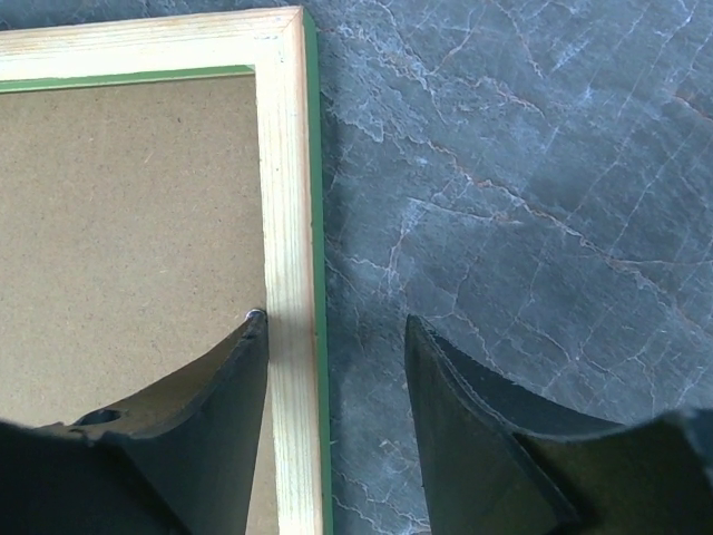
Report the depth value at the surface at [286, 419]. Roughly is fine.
16 centimeters
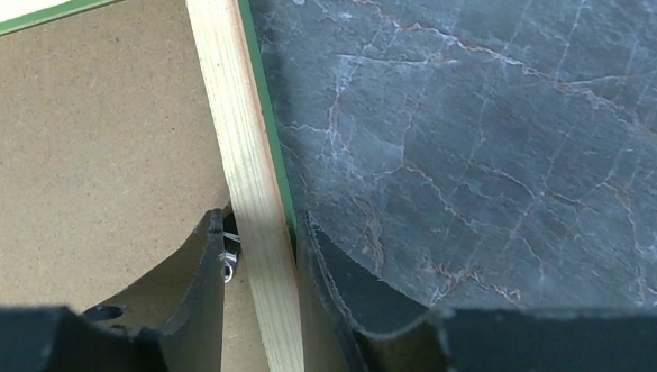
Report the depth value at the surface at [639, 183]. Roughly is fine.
16 centimeters
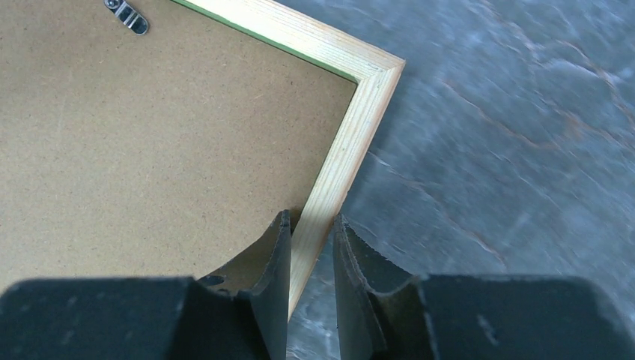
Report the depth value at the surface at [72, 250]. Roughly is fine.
16 centimeters
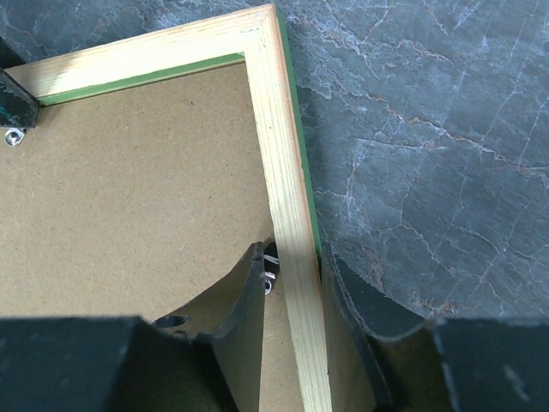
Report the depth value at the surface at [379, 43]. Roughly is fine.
15 centimeters
